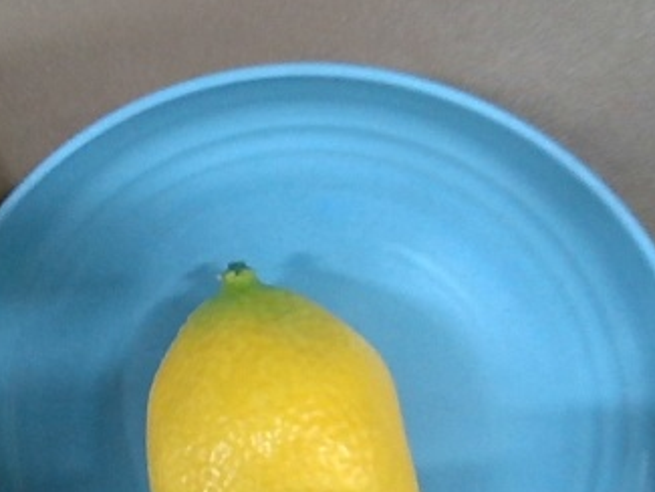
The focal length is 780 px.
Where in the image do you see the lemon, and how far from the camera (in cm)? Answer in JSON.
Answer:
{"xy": [281, 464], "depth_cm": 15.0}

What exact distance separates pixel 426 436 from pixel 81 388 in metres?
0.094

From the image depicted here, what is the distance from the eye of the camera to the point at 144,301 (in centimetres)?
20.4

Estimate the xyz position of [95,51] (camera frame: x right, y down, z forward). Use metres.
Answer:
(-0.061, -0.051, 0.208)

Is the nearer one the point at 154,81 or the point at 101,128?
the point at 101,128

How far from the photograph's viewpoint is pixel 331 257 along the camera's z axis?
0.665ft

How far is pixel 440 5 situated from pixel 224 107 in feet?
0.203

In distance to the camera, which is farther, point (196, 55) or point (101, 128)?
point (196, 55)

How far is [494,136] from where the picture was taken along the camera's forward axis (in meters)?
0.184

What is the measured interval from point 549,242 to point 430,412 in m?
0.054

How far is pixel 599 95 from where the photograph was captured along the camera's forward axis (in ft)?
0.667

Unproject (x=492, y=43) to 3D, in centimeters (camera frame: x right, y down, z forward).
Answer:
(4.2, -5.1, 20.3)

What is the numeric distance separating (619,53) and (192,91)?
10.8 centimetres

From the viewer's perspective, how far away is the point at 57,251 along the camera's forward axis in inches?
7.80

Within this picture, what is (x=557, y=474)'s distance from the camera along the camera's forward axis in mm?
207

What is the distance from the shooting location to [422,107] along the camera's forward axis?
184 mm

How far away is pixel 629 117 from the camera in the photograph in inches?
8.03
